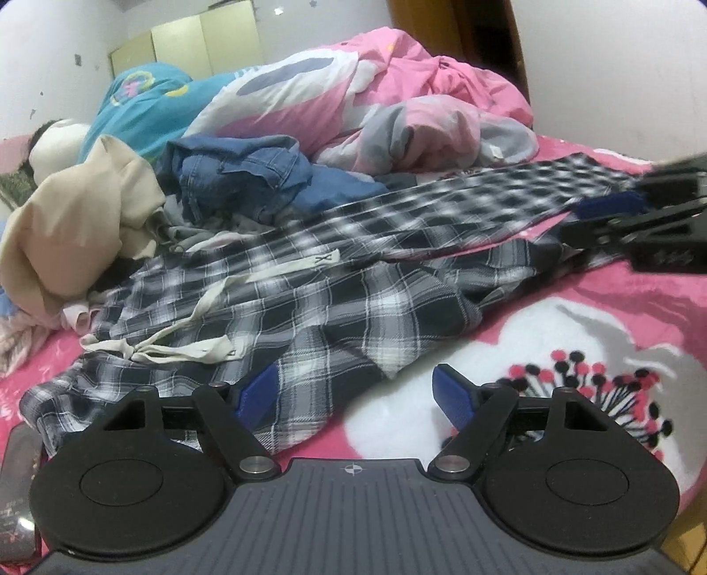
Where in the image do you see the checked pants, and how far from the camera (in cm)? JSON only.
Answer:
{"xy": [336, 305], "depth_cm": 24.7}

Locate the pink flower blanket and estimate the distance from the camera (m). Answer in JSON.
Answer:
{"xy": [553, 336], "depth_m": 0.181}

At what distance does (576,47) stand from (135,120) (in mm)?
2012

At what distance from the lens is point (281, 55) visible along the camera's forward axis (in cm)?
196.3

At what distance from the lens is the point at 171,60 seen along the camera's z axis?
4.841ft

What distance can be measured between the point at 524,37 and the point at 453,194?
6.585 feet

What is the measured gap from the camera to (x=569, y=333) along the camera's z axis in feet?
0.588

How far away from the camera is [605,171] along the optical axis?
50.7 cm

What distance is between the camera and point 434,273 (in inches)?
9.31

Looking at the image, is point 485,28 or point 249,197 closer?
point 249,197

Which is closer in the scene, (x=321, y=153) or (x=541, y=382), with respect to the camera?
(x=541, y=382)

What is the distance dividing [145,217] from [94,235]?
3.88 inches

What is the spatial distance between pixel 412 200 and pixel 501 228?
6.98 inches

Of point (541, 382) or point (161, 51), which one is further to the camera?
point (161, 51)

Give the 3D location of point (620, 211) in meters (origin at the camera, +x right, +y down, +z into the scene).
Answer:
(0.160, -0.048, 0.148)

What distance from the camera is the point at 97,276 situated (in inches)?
15.62

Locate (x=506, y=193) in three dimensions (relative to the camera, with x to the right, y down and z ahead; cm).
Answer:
(22.3, -14.4, 44.0)

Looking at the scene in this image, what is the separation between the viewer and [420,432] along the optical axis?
0.151 m

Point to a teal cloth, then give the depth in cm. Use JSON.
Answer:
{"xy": [142, 102], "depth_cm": 49.4}

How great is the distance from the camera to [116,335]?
0.282m

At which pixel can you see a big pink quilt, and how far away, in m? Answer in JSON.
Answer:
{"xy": [424, 102], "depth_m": 0.542}
